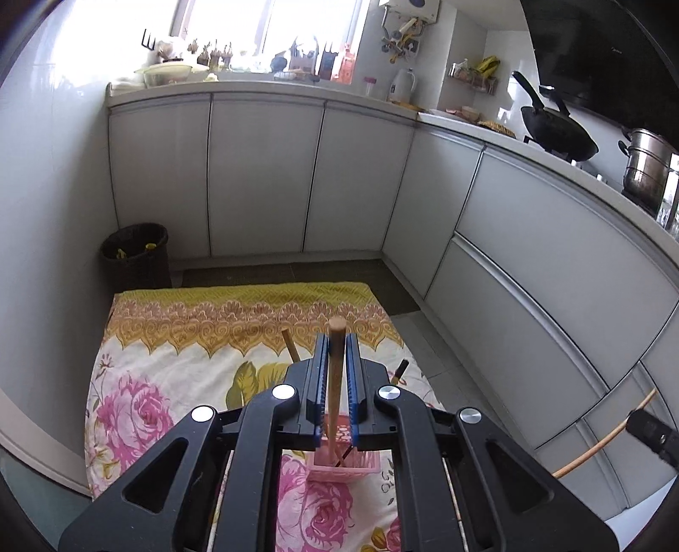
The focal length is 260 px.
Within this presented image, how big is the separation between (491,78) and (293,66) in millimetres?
1087

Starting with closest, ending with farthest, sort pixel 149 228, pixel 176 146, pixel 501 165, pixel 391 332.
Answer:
pixel 391 332 → pixel 501 165 → pixel 176 146 → pixel 149 228

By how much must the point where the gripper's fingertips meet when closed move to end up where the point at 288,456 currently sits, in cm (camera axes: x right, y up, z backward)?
(-7.0, -21.4, -16.8)

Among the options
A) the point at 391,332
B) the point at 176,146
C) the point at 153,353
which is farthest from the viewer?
the point at 176,146

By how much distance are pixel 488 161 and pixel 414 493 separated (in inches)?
33.87

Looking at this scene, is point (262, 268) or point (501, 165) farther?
point (262, 268)

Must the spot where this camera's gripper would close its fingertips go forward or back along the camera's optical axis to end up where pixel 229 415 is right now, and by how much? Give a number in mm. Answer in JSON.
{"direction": "back", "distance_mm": 58}

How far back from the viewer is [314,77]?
1.018 meters

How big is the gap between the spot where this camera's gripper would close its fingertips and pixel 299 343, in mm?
356

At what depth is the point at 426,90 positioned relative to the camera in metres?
1.154

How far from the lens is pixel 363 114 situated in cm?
85.2

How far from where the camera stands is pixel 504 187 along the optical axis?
62.2 centimetres

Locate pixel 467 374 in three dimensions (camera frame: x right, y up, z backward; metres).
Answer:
(0.477, -0.361, -0.850)

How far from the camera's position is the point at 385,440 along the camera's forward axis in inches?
2.64

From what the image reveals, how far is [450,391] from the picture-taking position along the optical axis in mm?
782

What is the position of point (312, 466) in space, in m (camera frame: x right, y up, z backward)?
(-0.028, -0.192, -0.215)

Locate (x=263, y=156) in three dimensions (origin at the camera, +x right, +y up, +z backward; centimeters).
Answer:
(-26.9, 43.3, -83.4)

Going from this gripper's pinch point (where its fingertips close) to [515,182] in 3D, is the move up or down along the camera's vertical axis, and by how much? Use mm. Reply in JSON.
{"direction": "up", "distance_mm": 303}

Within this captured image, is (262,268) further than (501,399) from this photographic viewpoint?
Yes

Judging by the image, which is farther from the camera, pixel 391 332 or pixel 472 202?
pixel 472 202

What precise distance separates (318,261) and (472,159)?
80.9 cm

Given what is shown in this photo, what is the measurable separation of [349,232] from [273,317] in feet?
2.483

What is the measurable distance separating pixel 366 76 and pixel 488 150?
975 mm

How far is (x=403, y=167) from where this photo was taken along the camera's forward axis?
1050 millimetres

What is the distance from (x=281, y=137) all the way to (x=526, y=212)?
0.822m

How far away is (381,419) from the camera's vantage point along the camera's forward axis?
72 millimetres

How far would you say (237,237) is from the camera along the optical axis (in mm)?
990
